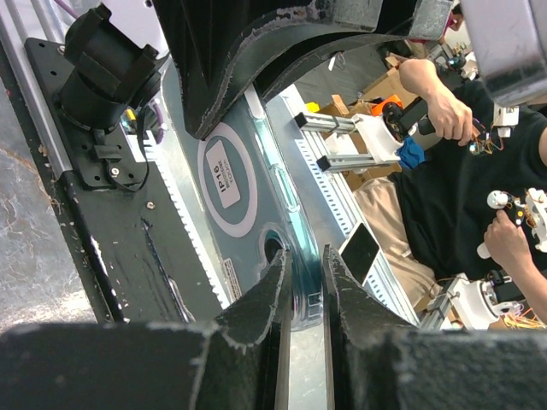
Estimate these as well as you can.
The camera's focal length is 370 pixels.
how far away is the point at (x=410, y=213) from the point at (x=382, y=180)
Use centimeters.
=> roughly 14.0cm
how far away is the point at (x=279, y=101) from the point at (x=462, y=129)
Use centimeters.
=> roughly 42.3cm
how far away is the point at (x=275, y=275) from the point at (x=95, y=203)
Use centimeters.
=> roughly 36.8cm
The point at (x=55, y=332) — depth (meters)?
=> roughly 0.037m
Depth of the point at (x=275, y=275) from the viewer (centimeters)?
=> roughly 10.8cm
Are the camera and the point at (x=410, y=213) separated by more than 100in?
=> nope
